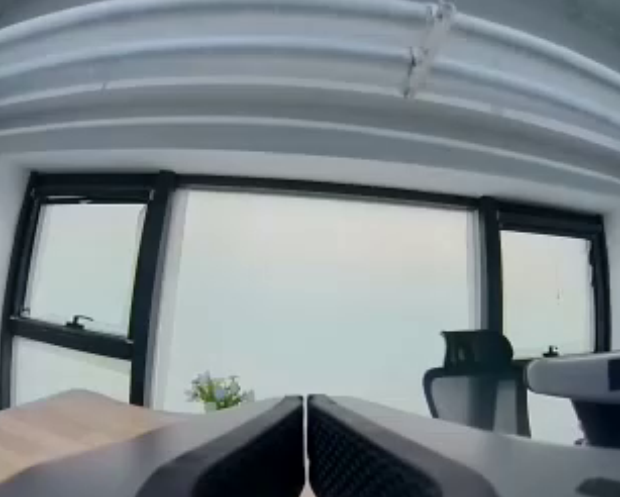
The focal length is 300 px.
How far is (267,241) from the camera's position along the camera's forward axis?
1.47 m

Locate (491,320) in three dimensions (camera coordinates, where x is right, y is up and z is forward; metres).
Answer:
(0.902, -0.353, 1.363)

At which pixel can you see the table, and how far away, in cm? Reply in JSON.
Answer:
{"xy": [45, 433], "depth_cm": 58.7}

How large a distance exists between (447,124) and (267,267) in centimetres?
107.7

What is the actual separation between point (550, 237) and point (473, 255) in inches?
21.46

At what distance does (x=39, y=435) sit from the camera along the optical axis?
0.57 meters

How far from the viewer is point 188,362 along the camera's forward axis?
134.3 cm

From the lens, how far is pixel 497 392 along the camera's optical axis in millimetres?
1034

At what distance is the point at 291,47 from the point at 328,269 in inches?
37.80

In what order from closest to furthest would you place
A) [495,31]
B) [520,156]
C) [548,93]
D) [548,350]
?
[495,31], [548,93], [520,156], [548,350]

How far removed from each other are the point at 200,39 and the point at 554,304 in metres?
2.11

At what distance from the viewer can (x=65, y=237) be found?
1418 millimetres

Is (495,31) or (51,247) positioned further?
(51,247)

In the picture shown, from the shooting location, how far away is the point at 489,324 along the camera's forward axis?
1.36 m

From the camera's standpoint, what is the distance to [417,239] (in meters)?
1.51

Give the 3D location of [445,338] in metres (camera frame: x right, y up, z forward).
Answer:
(0.519, -0.343, 1.085)

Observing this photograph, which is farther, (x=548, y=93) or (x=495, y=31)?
(x=548, y=93)

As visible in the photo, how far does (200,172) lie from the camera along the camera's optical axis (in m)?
1.43
